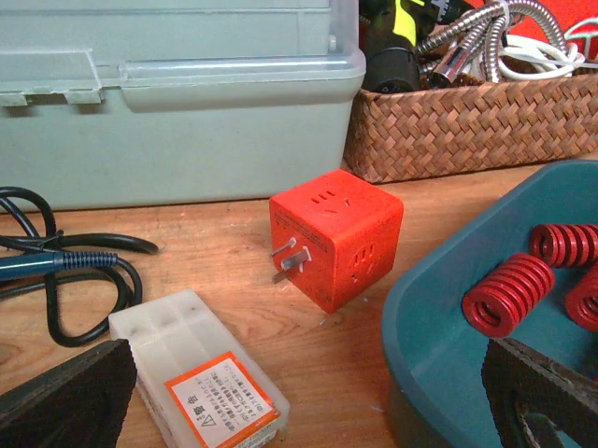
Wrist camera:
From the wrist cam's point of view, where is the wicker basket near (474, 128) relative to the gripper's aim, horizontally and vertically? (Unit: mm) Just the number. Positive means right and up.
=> [+147, +13]
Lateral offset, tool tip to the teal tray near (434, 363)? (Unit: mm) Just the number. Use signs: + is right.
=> +67
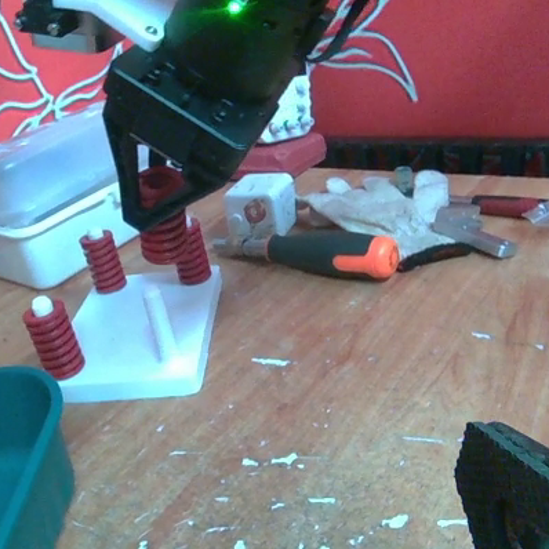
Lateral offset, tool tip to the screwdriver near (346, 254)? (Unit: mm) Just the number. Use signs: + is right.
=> +119
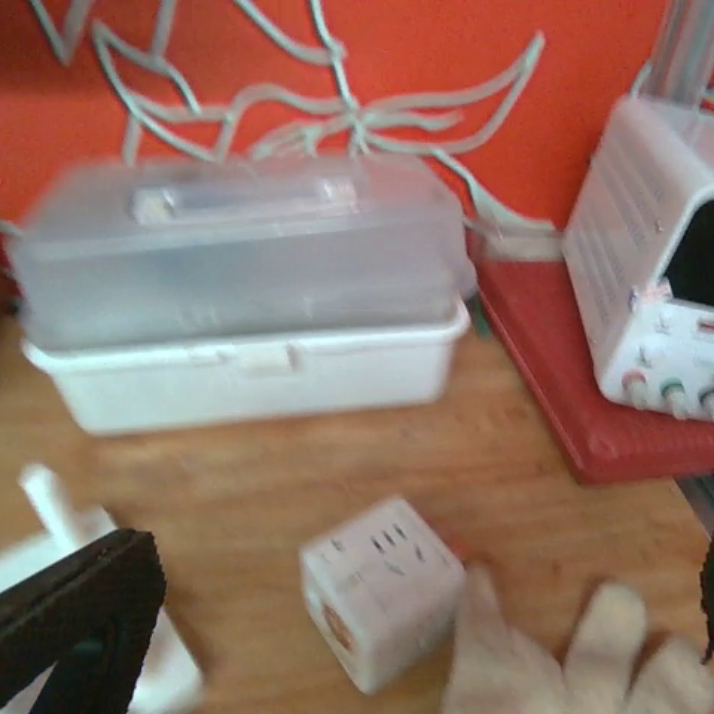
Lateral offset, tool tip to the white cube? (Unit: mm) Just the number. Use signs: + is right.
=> -22
